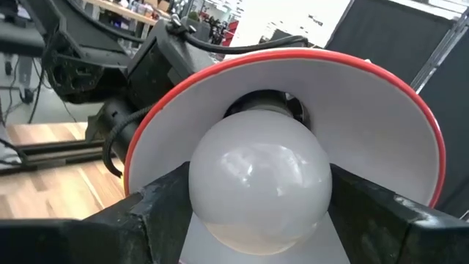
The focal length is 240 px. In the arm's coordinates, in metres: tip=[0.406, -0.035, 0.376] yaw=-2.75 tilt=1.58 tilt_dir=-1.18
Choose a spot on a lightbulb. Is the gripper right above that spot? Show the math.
Lightbulb: pixel (258, 185)
Spot straight below the gripper: (260, 173)
Offset right in the image ≈ -0.006 m
Offset up in the image ≈ -0.026 m
Image right, in the arm's axes = (cos(yaw), sin(yaw)) = (cos(-2.75), sin(-2.75)) = (-0.924, -0.382)
Image up, in the arm's axes = (-sin(yaw), cos(yaw)) = (0.382, -0.924)
Move = offset right × image right + offset up × image up = -0.006 × (-0.924, -0.382) + (-0.026) × (0.382, -0.924) = (-0.004, 0.026) m
Goal = tip + move = (0.406, -0.035) + (-0.004, 0.026) = (0.402, -0.009) m
Length of the move = √((-0.004)² + 0.026²) = 0.026 m
Lined up (within 0.02 m)? 0.026 ≥ 0.02, so no
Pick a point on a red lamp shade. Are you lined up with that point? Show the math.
Red lamp shade: pixel (381, 116)
Spot straight below the gripper: (260, 173)
Offset right in the image ≈ 0.038 m
Offset up in the image ≈ 0.004 m
Image right, in the arm's axes = (cos(yaw), sin(yaw)) = (cos(-2.75), sin(-2.75)) = (-0.924, -0.382)
Image up, in the arm's axes = (-sin(yaw), cos(yaw)) = (0.382, -0.924)
Move = offset right × image right + offset up × image up = 0.038 × (-0.924, -0.382) + 0.004 × (0.382, -0.924) = (-0.034, -0.018) m
Goal = tip + move = (0.406, -0.035) + (-0.034, -0.018) = (0.372, -0.053) m
Length of the move = √((-0.034)² + (-0.018)²) = 0.038 m
Lined up (within 0.02 m)? 0.038 ≥ 0.02, so no
